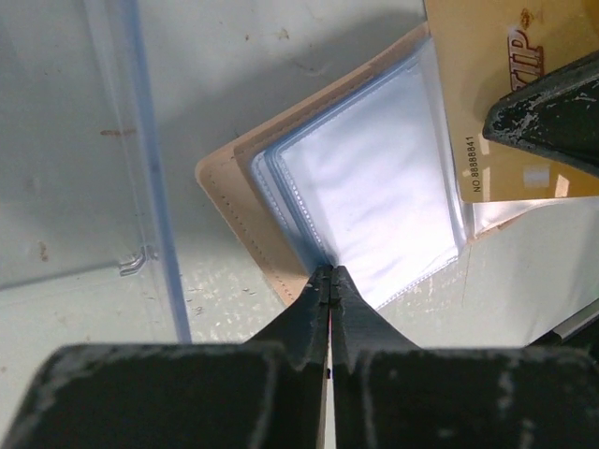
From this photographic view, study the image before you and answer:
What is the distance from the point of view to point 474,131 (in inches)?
5.34

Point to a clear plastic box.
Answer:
(48, 140)

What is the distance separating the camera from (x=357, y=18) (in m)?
0.113

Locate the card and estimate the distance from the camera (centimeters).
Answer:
(474, 84), 12.7 centimeters

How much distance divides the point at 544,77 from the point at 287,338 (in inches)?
4.23

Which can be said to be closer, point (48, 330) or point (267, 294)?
point (48, 330)

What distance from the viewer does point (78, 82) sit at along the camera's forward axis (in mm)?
95

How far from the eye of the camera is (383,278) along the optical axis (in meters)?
0.159

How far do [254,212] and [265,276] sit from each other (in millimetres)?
29

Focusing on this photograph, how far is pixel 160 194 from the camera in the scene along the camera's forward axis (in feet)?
0.380

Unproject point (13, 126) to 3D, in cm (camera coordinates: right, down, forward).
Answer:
(-6.3, -2.2, 9.5)

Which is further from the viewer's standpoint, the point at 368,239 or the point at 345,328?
the point at 368,239

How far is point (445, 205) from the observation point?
152mm

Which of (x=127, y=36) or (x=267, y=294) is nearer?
(x=127, y=36)

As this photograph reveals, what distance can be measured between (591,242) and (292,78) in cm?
24.7

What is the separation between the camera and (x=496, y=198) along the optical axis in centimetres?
14.8

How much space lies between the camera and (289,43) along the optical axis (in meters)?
0.110

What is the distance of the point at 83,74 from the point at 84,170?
0.023 metres

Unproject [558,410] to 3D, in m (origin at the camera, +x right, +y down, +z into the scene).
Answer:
(0.020, 0.014, 0.029)
